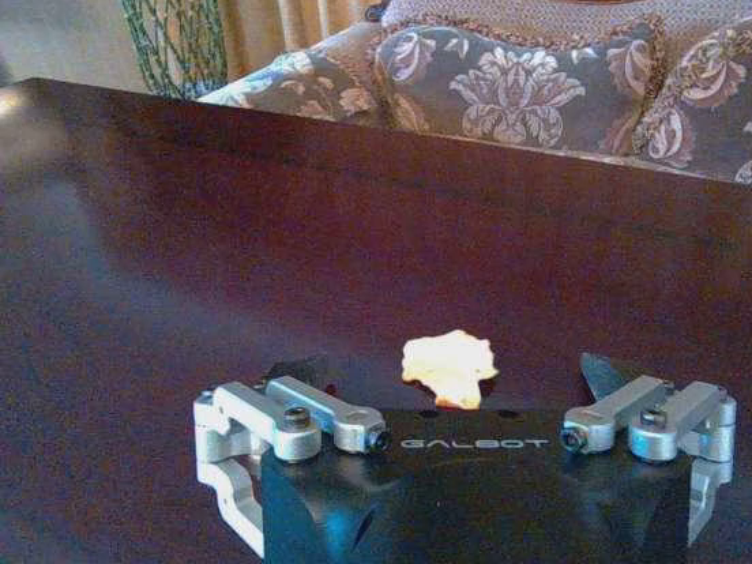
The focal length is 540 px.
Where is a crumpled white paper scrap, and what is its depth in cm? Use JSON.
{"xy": [450, 367], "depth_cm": 21.4}
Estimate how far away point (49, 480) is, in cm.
18.5
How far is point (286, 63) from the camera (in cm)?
128.6
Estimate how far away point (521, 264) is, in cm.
26.9
